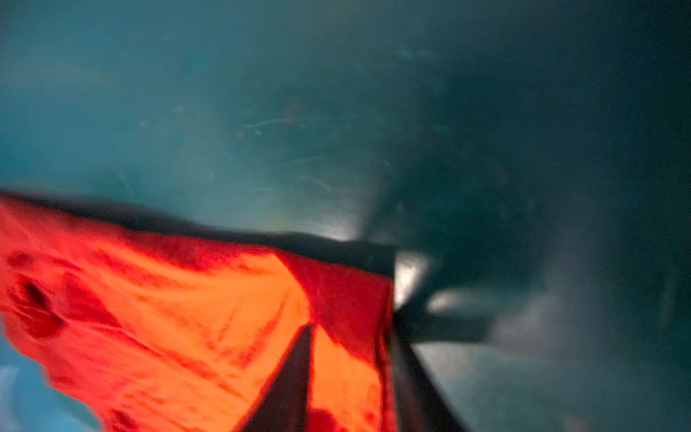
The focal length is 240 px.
1. Is it the case that the point at (472, 396) lies farther from the camera than the point at (601, 331)? (yes/no)
Yes
2. How far off is the point at (238, 210) from the point at (601, 331)?
12.2 centimetres
3. distance from camera to the point at (238, 210)?
10.1 centimetres
4. depth of the point at (144, 60)
9.0 centimetres
